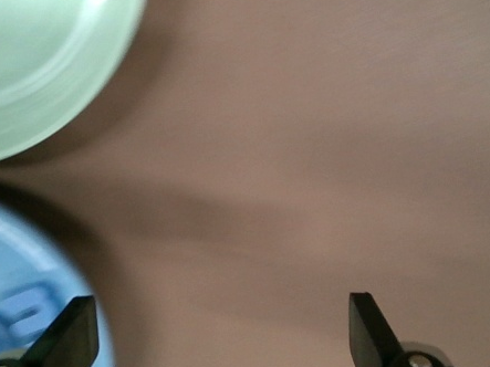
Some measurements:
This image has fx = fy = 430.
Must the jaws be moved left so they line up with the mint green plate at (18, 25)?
Yes.
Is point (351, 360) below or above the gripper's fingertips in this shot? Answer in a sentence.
In the shot, point (351, 360) is below the gripper's fingertips.
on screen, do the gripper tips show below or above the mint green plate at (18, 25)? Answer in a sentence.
The gripper tips appear below the mint green plate at (18, 25) in the camera image.
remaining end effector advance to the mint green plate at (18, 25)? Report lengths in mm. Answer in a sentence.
Only counting the approach direction, the mint green plate at (18, 25) is forward of the fingertip plane by 51 millimetres.
